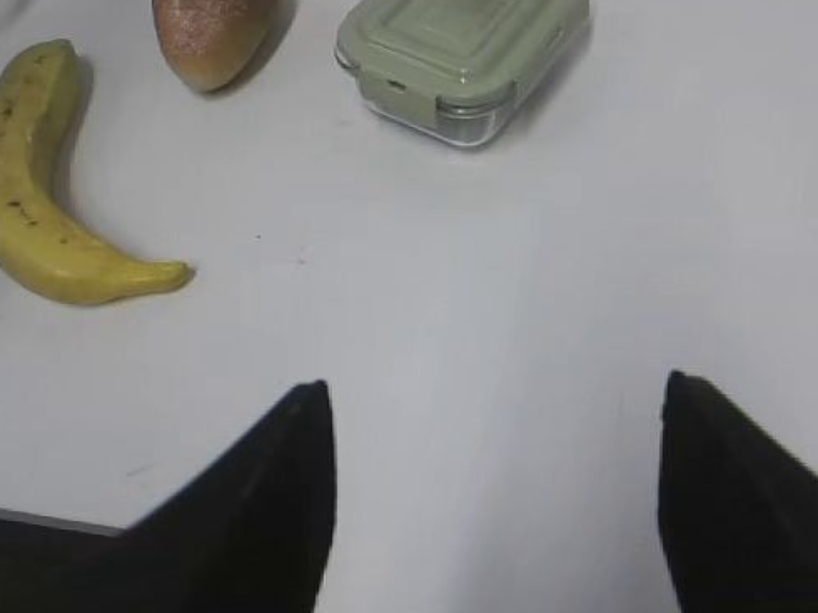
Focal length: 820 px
the lunch box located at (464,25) horizontal side vs hand: left
depth of the lunch box (cm): 43.1
